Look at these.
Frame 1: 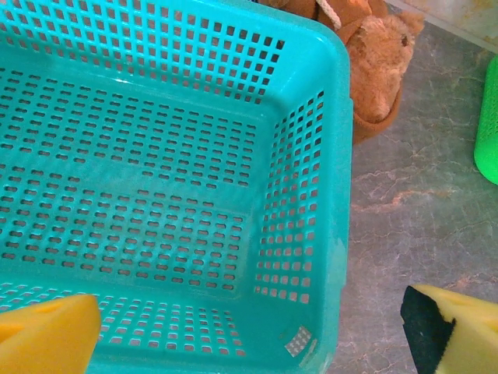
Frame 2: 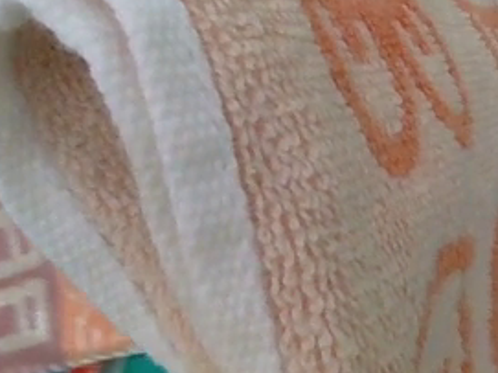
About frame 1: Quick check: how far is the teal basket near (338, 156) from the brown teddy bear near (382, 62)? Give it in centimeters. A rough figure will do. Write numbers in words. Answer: eleven centimetres
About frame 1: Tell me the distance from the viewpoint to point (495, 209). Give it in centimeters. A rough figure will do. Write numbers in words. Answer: thirty-seven centimetres
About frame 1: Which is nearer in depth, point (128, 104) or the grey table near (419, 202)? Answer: point (128, 104)
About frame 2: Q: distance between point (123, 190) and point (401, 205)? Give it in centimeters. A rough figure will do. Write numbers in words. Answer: three centimetres
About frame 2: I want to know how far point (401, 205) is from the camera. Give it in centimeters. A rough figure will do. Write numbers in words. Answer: eight centimetres
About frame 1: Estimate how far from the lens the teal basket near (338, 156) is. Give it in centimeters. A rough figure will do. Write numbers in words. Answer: twenty-two centimetres
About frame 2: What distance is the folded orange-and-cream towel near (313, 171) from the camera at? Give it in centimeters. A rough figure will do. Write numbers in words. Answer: seven centimetres
